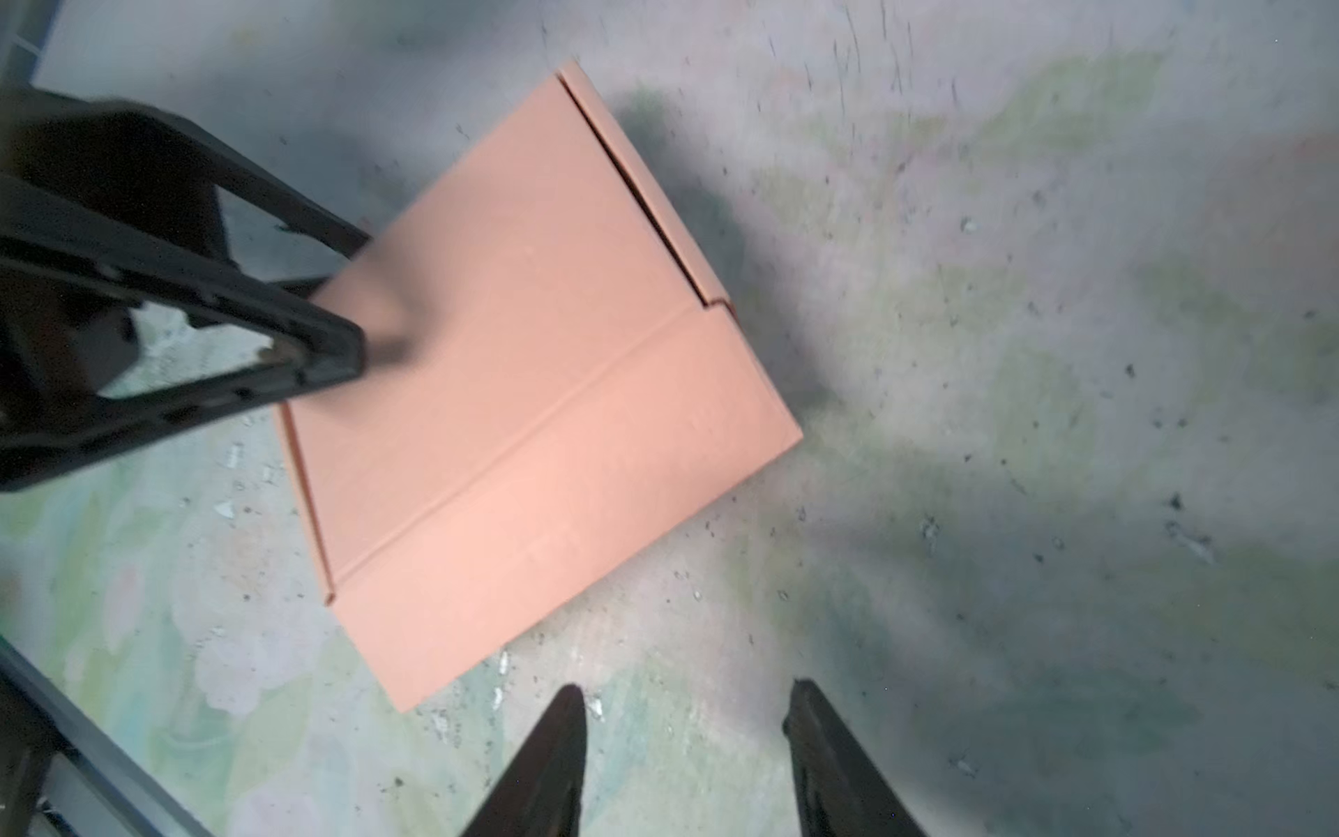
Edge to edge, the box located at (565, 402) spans 0.15m.
